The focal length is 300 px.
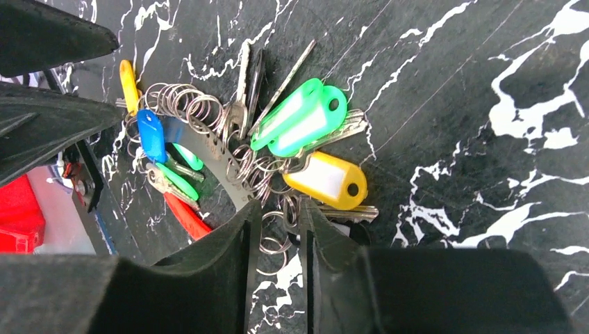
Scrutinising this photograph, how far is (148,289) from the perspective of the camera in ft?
0.140

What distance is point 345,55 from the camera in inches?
5.17

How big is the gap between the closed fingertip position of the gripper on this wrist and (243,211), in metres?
0.032

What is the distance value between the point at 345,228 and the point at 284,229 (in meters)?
0.037

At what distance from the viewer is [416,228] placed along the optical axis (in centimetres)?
12.5

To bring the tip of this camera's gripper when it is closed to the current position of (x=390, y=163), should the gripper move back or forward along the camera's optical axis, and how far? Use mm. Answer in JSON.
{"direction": "back", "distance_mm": 22}

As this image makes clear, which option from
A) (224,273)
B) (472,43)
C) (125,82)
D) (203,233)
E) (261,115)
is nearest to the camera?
(224,273)

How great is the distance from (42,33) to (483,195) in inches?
9.49

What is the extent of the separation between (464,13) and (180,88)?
6.93 inches

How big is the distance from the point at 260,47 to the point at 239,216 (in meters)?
0.094

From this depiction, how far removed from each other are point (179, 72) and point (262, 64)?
86 mm

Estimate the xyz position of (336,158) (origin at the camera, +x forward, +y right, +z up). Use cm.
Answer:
(14.3, 2.0, 0.6)

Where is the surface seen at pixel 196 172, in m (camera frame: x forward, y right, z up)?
(0.213, -0.069, -0.002)

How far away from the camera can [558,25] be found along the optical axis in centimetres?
8.8

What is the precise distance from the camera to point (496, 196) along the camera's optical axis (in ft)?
0.346

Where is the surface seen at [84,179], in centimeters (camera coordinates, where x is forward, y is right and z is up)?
(36.5, -25.8, -1.2)

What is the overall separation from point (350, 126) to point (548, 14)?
0.074 m

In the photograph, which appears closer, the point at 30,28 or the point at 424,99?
the point at 424,99

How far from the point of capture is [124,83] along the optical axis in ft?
0.828

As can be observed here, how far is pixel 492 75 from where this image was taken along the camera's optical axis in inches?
3.94

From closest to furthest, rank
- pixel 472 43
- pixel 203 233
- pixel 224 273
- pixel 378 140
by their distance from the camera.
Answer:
pixel 224 273 < pixel 472 43 < pixel 378 140 < pixel 203 233

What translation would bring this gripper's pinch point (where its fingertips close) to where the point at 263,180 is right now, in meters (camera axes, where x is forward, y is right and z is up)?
(0.019, -0.010, 0.012)

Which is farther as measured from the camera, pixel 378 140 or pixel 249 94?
pixel 249 94

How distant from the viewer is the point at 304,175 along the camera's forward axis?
0.483 ft

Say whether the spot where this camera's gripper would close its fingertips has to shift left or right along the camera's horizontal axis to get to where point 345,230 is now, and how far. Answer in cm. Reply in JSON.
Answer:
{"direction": "right", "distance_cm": 3.2}

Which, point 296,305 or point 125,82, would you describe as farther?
point 125,82

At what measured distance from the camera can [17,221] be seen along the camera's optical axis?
53.5cm
